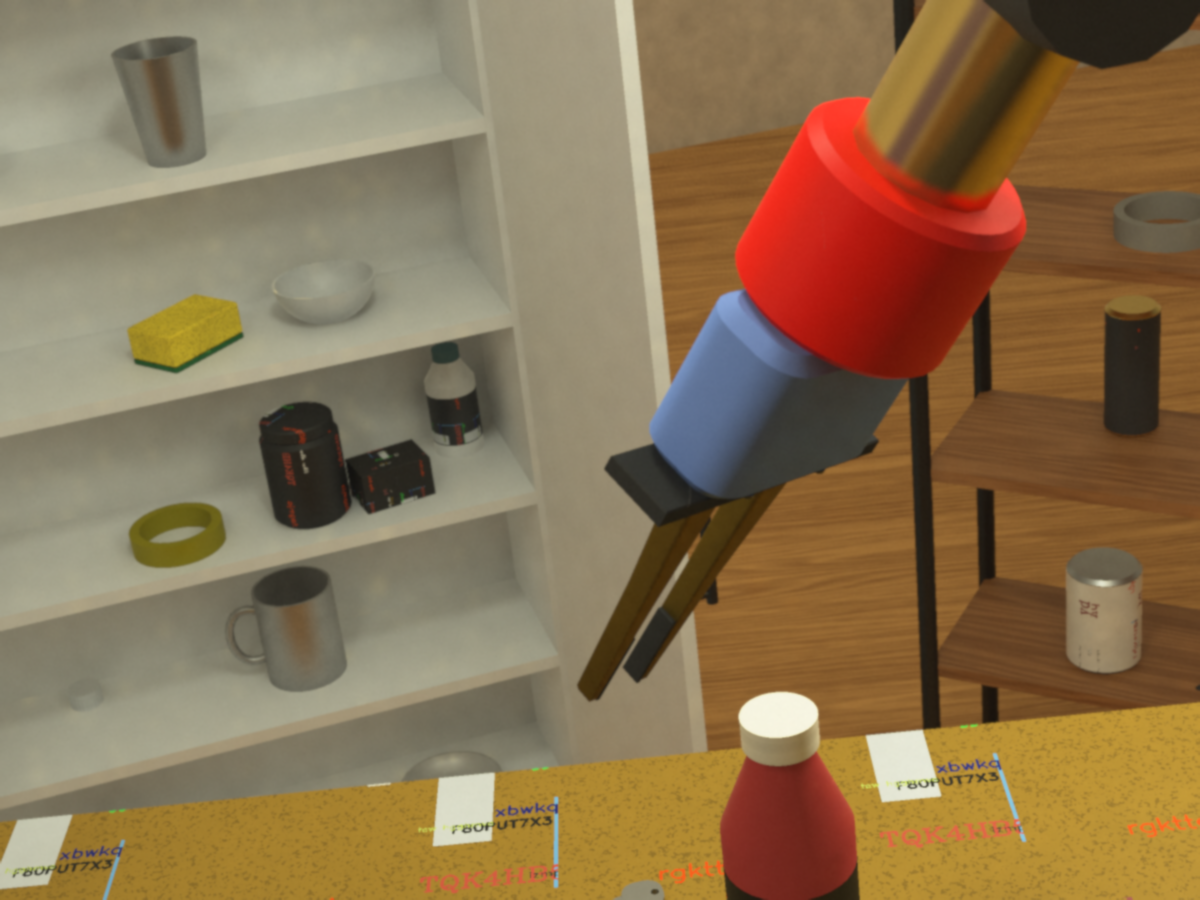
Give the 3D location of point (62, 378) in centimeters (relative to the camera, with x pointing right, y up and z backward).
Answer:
(-53.7, 7.1, -198.0)

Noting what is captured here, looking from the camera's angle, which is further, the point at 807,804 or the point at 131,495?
the point at 131,495

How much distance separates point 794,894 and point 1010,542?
80.10 inches

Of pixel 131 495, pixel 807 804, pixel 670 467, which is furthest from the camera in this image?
pixel 131 495

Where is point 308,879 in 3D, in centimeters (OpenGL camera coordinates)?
(-14.3, -21.0, -97.0)

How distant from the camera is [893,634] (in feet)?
8.40

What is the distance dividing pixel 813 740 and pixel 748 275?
275mm

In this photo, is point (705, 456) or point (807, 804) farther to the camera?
point (807, 804)

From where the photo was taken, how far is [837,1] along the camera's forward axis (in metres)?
4.40

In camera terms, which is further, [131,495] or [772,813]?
[131,495]

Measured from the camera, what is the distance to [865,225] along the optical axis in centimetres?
49.9

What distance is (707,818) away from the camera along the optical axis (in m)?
0.98

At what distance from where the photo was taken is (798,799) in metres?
0.75

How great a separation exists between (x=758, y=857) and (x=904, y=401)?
8.048 ft

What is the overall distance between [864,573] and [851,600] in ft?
0.23

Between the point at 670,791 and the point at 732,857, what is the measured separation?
0.766ft

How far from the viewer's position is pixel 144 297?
2082 millimetres

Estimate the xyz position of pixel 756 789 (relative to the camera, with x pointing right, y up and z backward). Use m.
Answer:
(0.060, -0.130, -0.758)

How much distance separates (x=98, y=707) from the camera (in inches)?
86.43

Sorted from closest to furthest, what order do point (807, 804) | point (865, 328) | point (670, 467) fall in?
point (865, 328), point (670, 467), point (807, 804)

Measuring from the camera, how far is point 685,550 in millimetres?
587

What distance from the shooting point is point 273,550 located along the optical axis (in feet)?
6.71

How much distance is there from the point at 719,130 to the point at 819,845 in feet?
12.43
